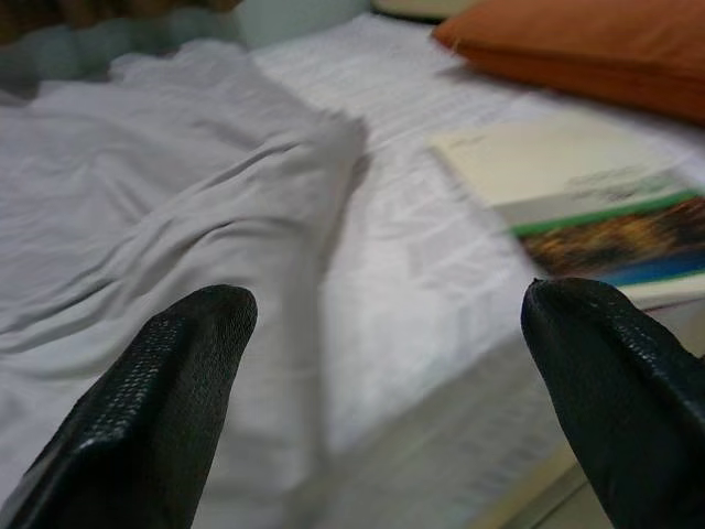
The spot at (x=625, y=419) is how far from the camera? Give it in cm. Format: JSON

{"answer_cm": 6.7}

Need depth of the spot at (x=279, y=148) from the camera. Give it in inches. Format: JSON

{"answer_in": 15.0}

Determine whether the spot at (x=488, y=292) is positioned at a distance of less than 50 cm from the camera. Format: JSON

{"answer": true}

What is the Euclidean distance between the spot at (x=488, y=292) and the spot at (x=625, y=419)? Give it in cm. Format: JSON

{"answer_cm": 26.8}

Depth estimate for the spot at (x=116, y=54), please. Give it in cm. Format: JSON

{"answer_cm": 89.5}

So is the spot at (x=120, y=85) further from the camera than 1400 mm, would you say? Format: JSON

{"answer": false}

